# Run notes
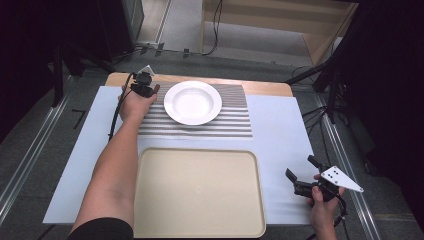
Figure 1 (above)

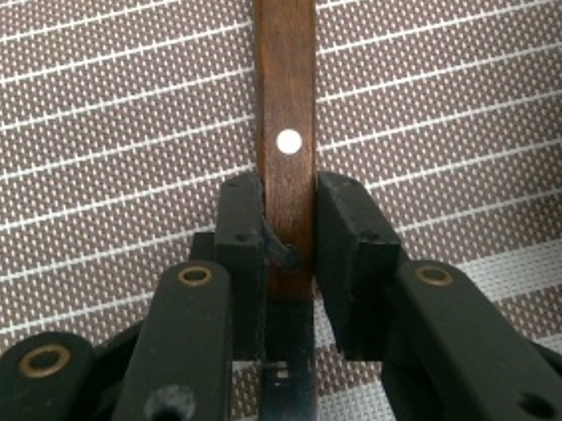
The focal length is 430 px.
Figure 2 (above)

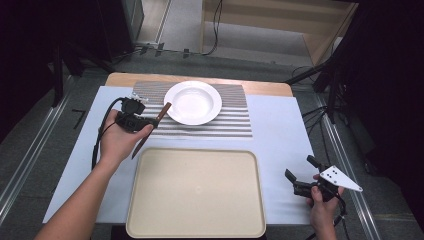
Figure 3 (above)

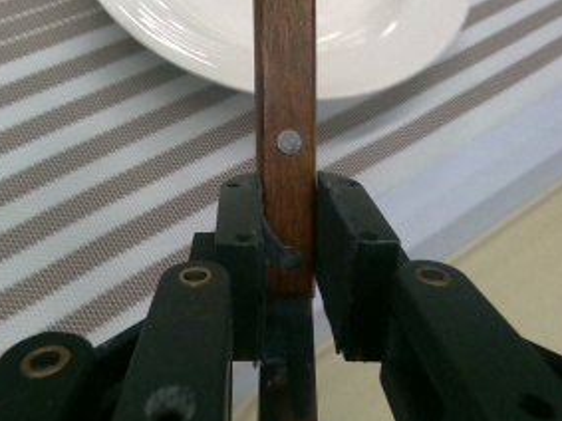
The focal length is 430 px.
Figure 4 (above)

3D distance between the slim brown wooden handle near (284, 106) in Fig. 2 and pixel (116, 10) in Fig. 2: 6.1 centimetres
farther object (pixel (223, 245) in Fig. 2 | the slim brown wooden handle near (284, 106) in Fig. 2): The slim brown wooden handle near (284, 106) in Fig. 2
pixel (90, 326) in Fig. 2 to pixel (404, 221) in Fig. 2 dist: 8.6 centimetres
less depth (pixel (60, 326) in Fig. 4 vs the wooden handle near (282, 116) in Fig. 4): The wooden handle near (282, 116) in Fig. 4
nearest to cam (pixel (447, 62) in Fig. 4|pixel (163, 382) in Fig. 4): Pixel (163, 382) in Fig. 4
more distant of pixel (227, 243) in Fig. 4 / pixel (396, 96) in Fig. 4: Pixel (396, 96) in Fig. 4
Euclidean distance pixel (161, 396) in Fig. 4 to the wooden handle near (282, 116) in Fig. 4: 6.5 centimetres
